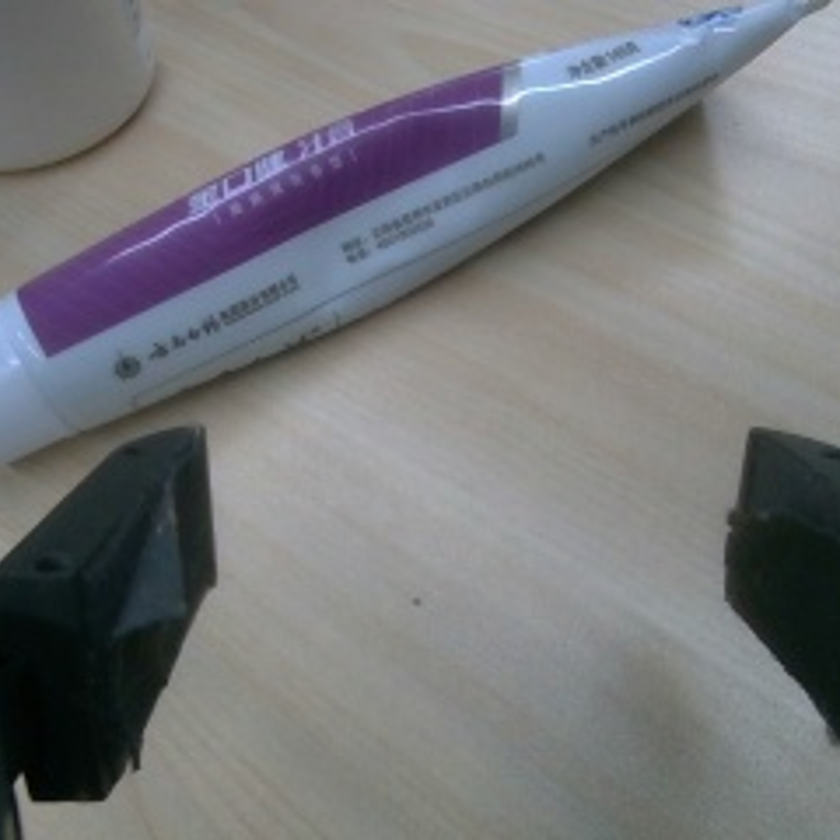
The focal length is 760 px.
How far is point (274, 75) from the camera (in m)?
0.216
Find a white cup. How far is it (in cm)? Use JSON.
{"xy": [12, 78], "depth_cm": 18.0}
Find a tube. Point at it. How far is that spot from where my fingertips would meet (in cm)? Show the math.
Where the fingertips would meet: at (461, 464), depth ~ 11.2 cm
Tube: at (295, 243), depth ~ 14.9 cm
Ahead = object depth - fingertip depth = 14.9 - 11.2 = 3.7 cm
Right of the fingertips ~ -2.9 cm
Down from the fingertips ~ -4.1 cm
Distance = sqrt(ahead**2 + right**2 + down**2) = sqrt(3.7**2 + (-2.9)**2 + (-4.1)**2) = 6.2 cm
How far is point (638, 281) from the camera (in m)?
0.167
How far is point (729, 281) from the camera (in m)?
0.165
